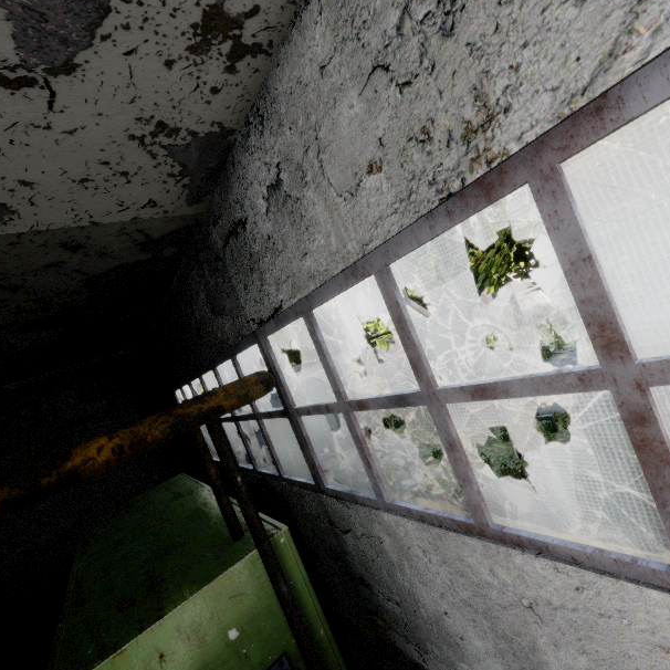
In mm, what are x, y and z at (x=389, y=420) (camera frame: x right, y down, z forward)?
(2680, 4163, 16978)

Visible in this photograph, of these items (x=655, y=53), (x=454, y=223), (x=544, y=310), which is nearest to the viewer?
(x=655, y=53)

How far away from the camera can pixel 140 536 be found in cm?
508

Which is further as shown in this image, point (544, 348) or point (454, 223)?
point (544, 348)

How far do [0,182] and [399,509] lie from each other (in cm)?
477

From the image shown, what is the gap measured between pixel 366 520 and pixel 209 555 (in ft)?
5.79

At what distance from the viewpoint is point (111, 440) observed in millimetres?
1359

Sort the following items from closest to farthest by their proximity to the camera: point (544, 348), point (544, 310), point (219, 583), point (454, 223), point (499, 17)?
point (499, 17), point (454, 223), point (219, 583), point (544, 348), point (544, 310)

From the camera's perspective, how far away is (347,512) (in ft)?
14.8

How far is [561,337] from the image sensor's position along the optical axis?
17.1 m

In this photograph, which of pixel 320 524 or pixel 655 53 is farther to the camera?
pixel 320 524

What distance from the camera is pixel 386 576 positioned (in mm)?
4250

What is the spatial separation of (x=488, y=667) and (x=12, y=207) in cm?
630

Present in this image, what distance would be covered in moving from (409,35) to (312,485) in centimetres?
513

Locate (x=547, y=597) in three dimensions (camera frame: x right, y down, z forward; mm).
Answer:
(1540, 1897, 2484)

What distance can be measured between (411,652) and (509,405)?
20.3ft

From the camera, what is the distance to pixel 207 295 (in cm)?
601

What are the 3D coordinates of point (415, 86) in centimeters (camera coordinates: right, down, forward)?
(48, -146, 211)

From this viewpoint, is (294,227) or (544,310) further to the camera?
(544,310)

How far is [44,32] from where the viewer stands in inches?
85.5

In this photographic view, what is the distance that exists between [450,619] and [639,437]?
294cm

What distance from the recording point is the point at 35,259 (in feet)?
14.8

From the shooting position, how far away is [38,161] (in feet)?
10.1
